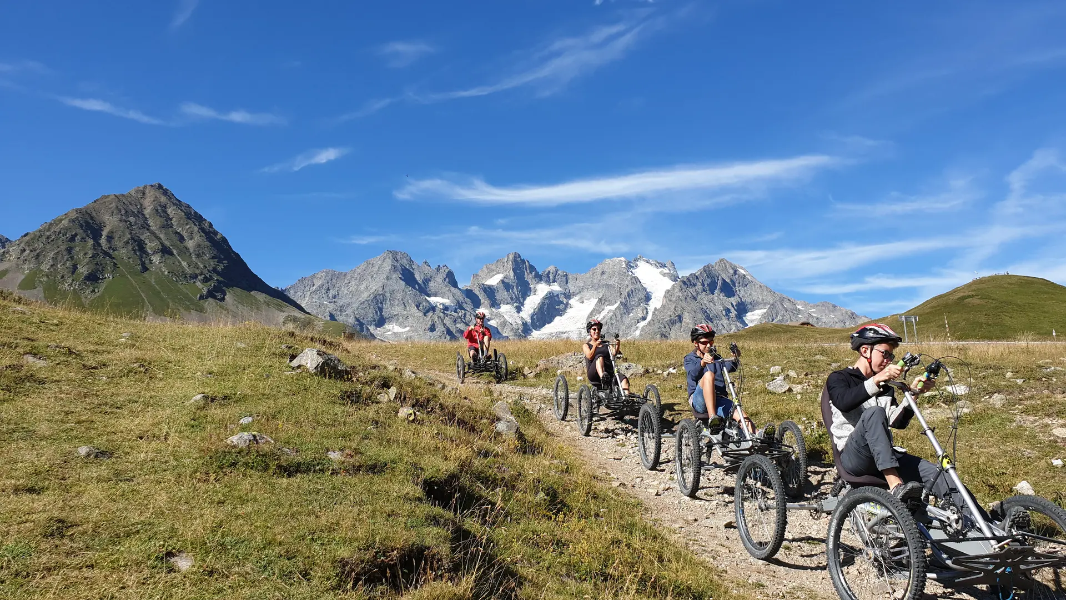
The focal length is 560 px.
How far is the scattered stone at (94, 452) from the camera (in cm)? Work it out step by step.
Endpoints: (77, 451), (110, 453)
True size ≈ 35.6 cm
Size in pixels = √((110 - 77)² + (453 - 451)²) = 33 px
Depth = focal length × true size / size in pixels = 560 × 35.6 / 33 = 604.1 cm
